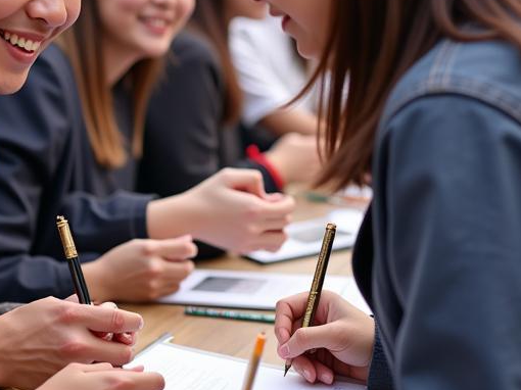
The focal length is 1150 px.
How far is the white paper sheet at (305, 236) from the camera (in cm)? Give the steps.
Edge pixels: (247, 255), (359, 228)
Actual span ≈ 27.9 cm
Apparent span = sqrt((359 - 247)^2 + (255 - 228)^2) = 115 px
Depth = focal length * actual span / apparent span = 1150 * 27.9 / 115 = 279.0 cm
